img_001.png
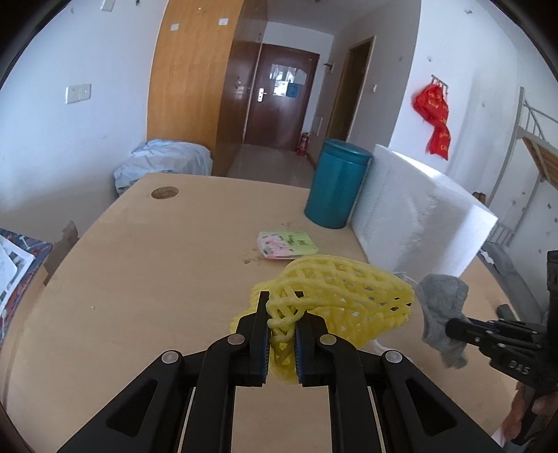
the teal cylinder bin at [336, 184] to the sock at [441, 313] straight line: 0.245 metres
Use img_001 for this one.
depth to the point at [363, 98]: 1.668 metres
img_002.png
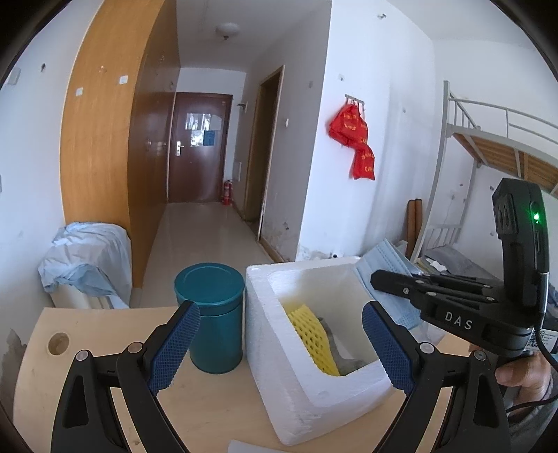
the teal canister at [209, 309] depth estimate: 0.209 metres
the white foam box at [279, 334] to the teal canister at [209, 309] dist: 0.089 metres
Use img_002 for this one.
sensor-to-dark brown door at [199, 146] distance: 3.225 metres
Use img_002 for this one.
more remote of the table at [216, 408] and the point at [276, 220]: the point at [276, 220]
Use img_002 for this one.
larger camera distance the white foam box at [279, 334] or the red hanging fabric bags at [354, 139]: the red hanging fabric bags
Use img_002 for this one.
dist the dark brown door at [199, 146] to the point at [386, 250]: 3.768 metres
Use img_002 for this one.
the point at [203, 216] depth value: 3.041 metres
